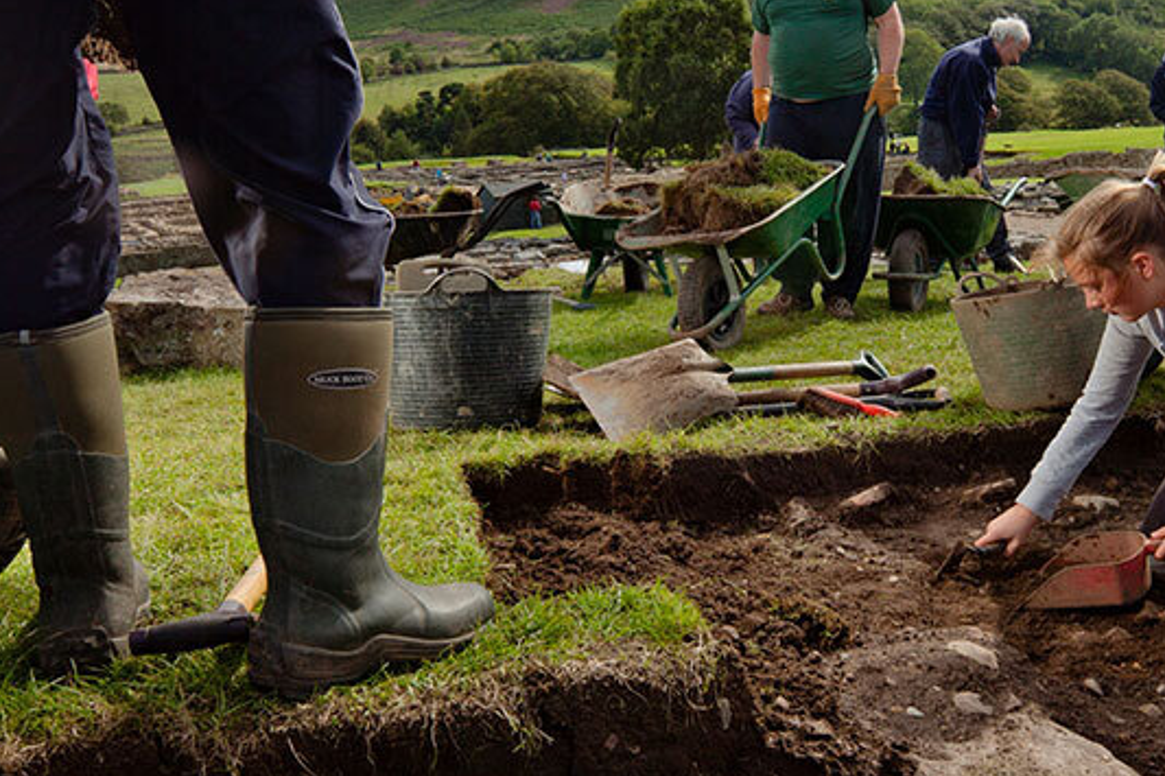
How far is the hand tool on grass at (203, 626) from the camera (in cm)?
215.0
